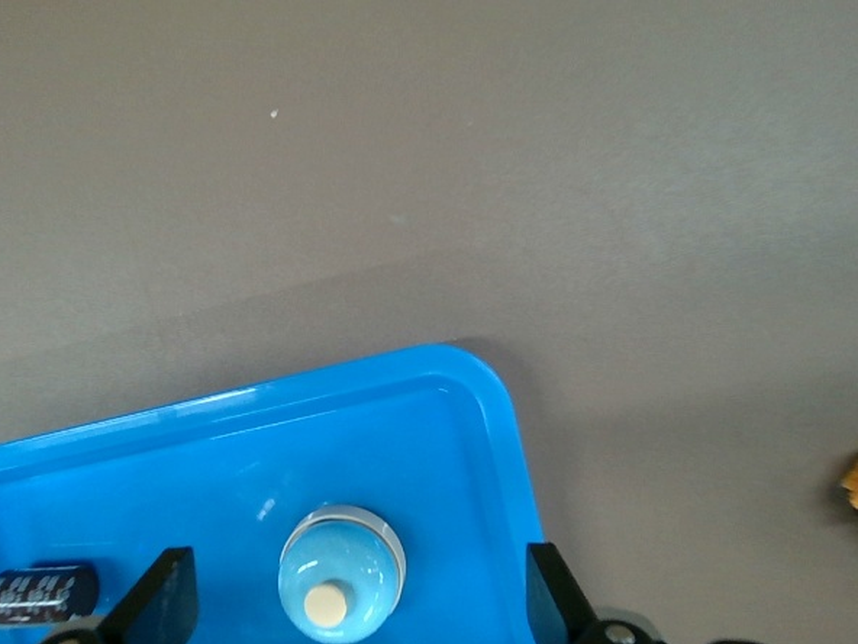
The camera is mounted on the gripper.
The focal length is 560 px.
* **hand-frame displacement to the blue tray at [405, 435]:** 0.016 m to the right; 0.002 m up; 0.122 m forward.
